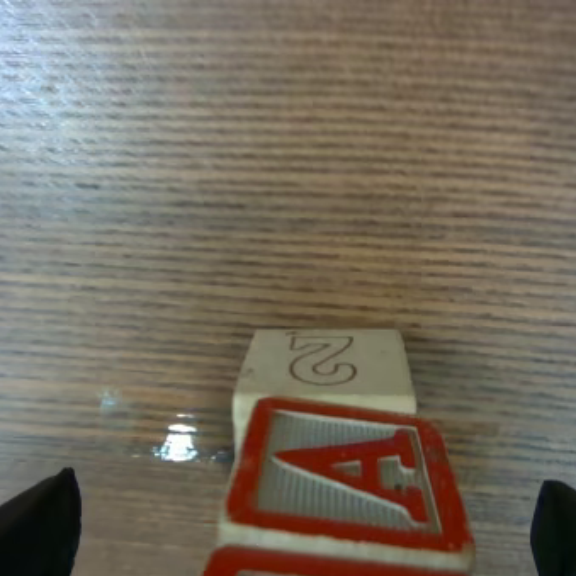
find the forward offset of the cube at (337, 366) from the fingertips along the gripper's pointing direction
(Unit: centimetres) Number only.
1.5
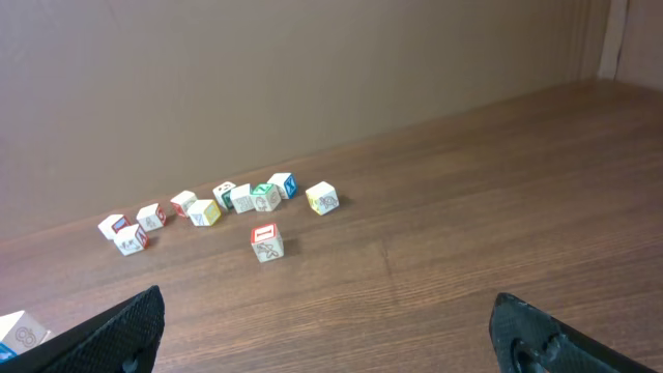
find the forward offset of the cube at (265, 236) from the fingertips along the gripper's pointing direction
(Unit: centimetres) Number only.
25.7
